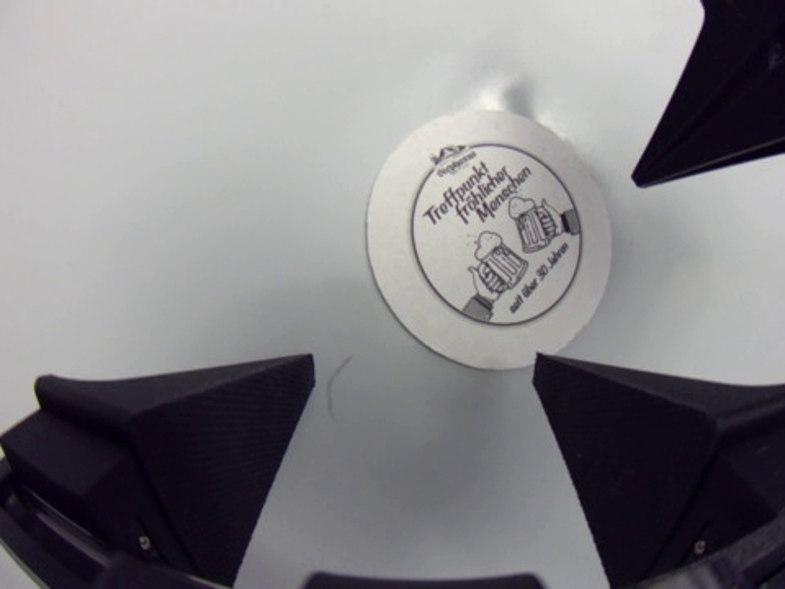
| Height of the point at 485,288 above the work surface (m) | 0.00 |
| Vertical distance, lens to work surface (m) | 0.13 |
